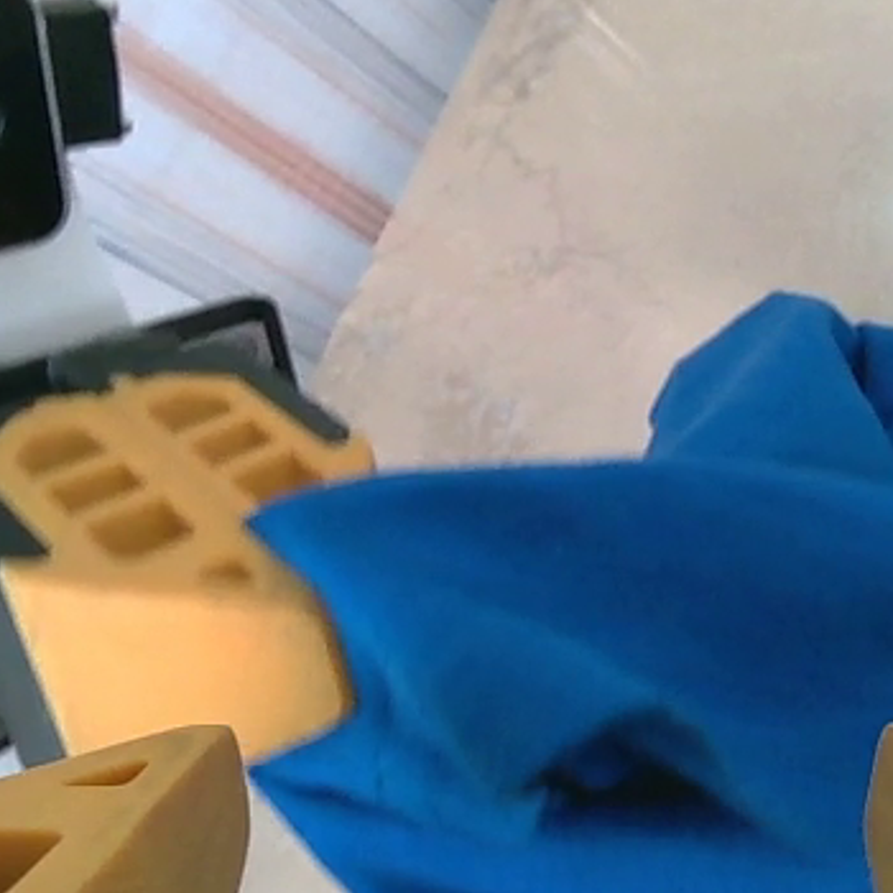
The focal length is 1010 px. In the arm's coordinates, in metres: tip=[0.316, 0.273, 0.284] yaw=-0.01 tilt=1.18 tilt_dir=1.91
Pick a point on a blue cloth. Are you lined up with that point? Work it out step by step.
Blue cloth: at (531, 692)
Going straight down, the gripper lands at: (557, 774)
Error right in the image: about -0.003 m
Error up in the image: about 0.008 m
Image right, in the arm's axes = (cos(yaw), sin(yaw)) = (cos(-0.01), sin(-0.01)) = (1.000, -0.010)
Image up, in the arm's axes = (-sin(yaw), cos(yaw)) = (0.010, 1.000)
Move = error right * image right + error up * image up = -0.003 * (1.000, -0.010) + 0.008 * (0.010, 1.000) = (-0.003, 0.008) m
New position = tip + move = (0.316, 0.273) + (-0.003, 0.008) = (0.313, 0.281) m
Length of the move = sqrt((-0.003)^2 + 0.008^2) = 0.009 m
Lined up (within 0.02 m)? 0.009 < 0.02, so yes
